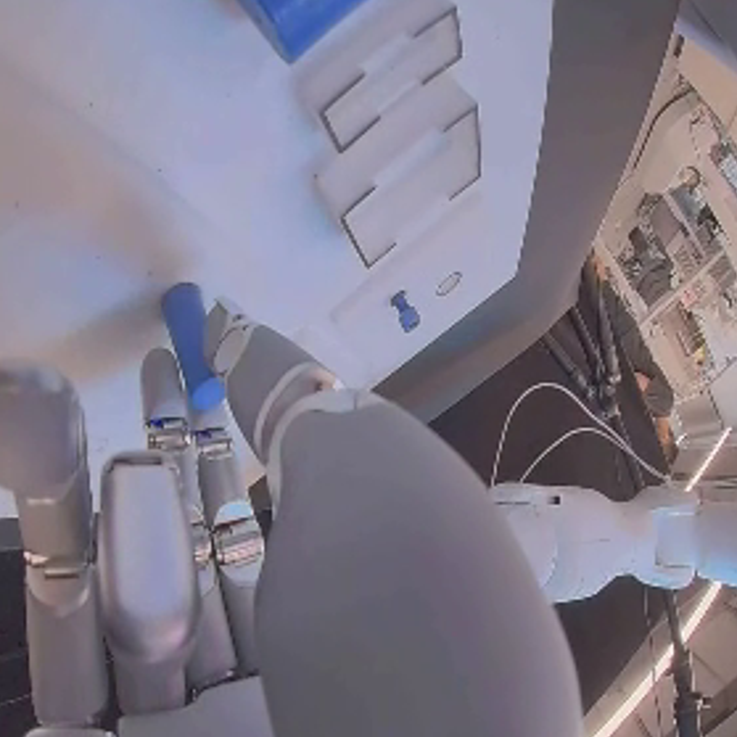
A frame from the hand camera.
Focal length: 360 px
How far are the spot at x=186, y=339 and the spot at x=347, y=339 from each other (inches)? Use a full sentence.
The distance separating the spot at x=186, y=339 and the spot at x=347, y=339 is roughly 5.8 inches.
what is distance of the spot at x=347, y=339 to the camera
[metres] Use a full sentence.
The depth of the spot at x=347, y=339 is 0.256 metres.
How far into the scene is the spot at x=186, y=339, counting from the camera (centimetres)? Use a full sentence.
The spot at x=186, y=339 lies at roughly 11.9 centimetres from the camera.
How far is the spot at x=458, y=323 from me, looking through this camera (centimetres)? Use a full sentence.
The spot at x=458, y=323 sits 37.4 centimetres from the camera.
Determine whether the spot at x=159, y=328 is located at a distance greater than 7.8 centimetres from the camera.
yes
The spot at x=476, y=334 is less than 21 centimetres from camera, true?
no
